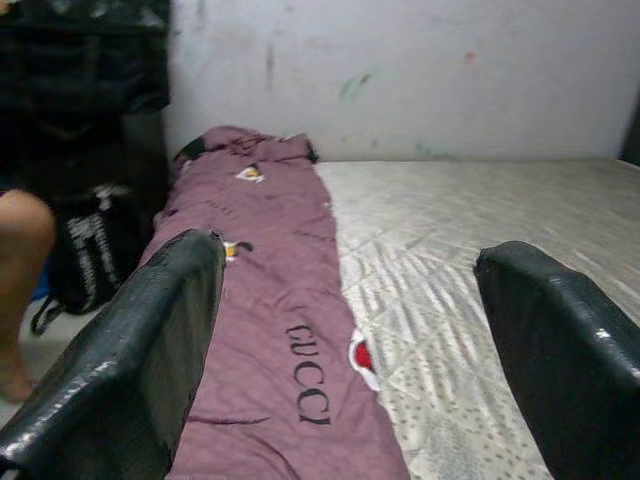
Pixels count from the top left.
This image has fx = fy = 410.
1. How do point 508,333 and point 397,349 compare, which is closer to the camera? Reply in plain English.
Point 508,333, by the look of it.
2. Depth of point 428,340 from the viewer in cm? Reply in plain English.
66.9 cm from the camera.
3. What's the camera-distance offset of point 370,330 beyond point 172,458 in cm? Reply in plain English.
61.8 cm.
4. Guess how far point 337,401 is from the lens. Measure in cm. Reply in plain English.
The depth is 52.7 cm.
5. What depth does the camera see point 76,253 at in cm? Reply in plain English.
That's 124.4 cm.
